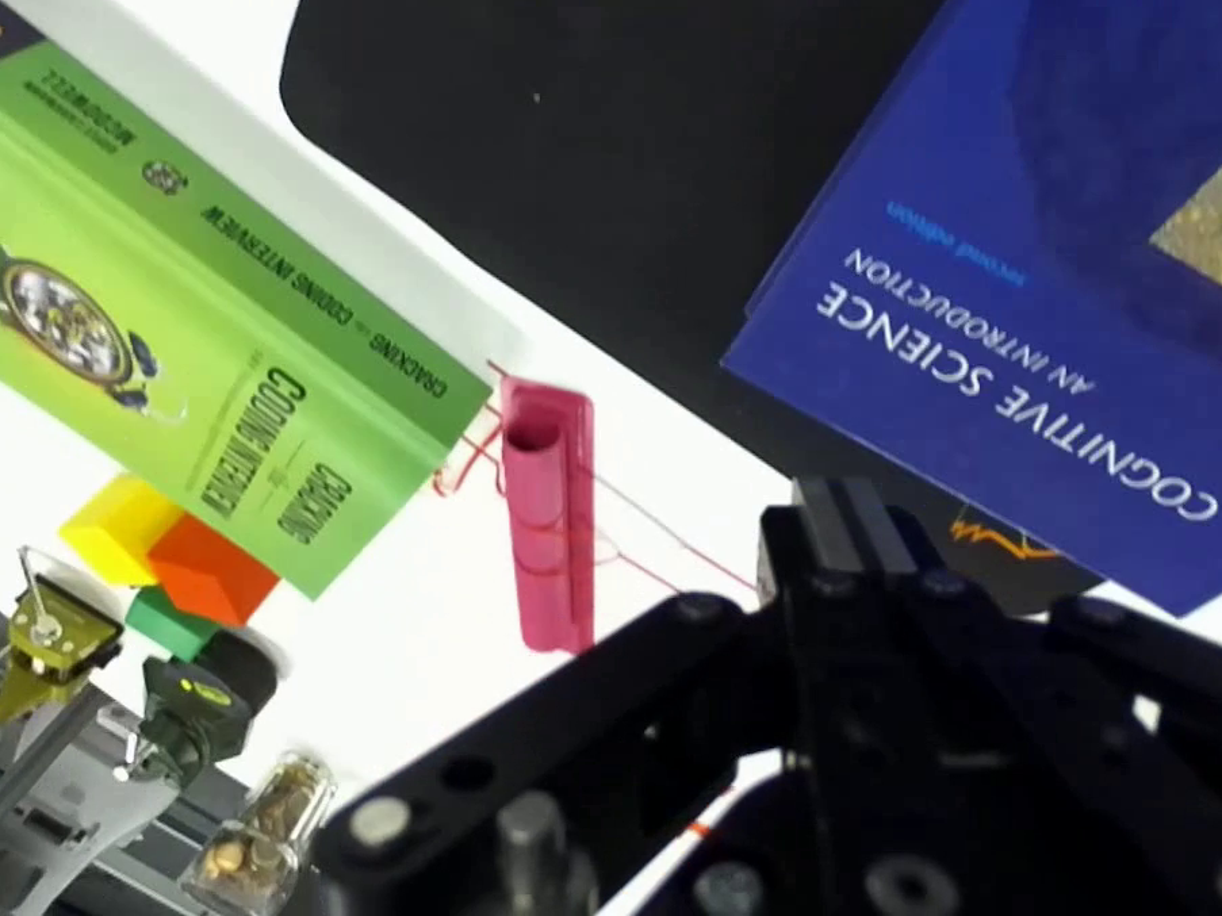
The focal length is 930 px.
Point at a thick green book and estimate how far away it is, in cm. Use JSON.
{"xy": [179, 292], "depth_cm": 36.7}
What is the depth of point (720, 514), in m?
0.42
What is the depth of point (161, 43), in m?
0.35
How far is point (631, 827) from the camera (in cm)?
10.6
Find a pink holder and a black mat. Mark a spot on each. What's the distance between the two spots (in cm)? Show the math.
Pink holder: at (550, 522), depth ≈ 42.4 cm
Black mat: at (611, 118), depth ≈ 30.5 cm
Difference across the image ≈ 14.9 cm
Depth difference = 42.4 - 30.5 = 11.9 cm
Straight-line distance = √(difference across the image² + depth difference²) = √(14.9² + 11.9²) = 19.1 cm
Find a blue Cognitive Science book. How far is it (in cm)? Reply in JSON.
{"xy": [1084, 279], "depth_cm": 24.9}
